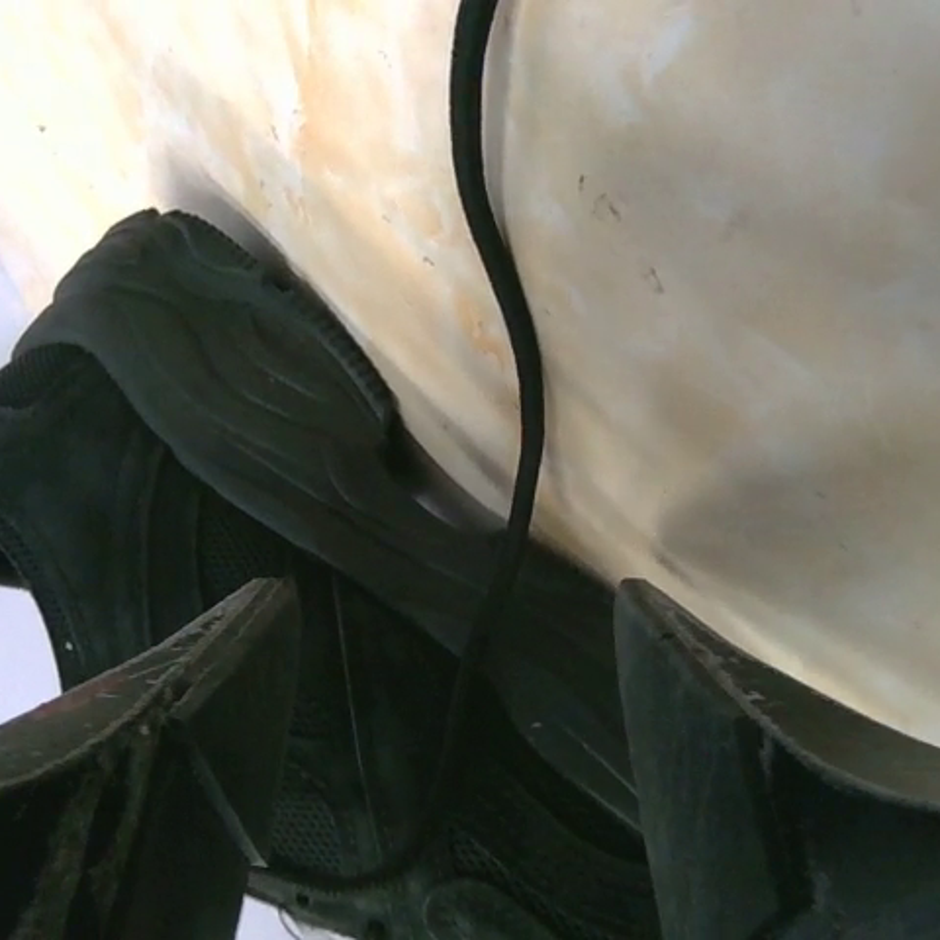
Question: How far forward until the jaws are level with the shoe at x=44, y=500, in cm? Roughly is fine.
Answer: 4 cm forward.

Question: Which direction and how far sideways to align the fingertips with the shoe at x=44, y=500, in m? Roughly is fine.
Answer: My estimate is 0.09 m left.

